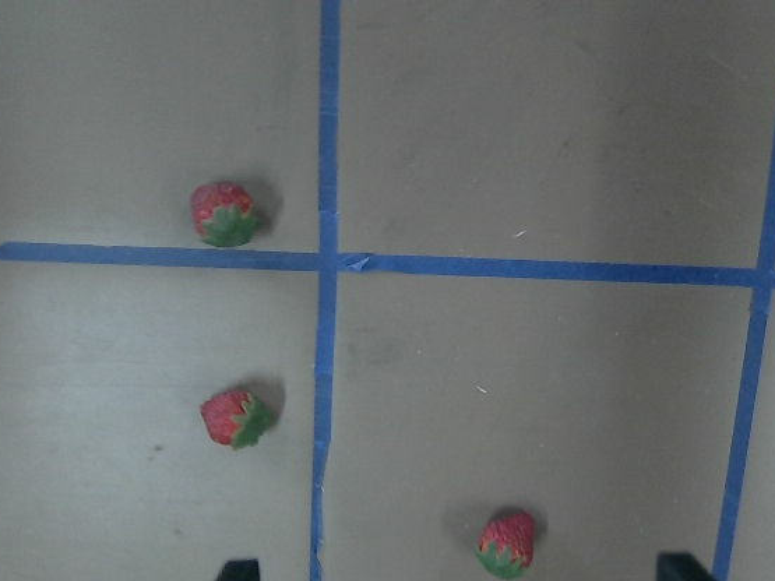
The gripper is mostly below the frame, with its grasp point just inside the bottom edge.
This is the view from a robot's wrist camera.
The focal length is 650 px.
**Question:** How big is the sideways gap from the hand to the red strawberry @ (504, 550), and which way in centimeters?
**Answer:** Right 4.0 cm.

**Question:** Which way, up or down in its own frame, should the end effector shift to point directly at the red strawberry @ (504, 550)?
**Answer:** Down.

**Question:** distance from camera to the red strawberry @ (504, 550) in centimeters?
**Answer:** About 35.2 cm.

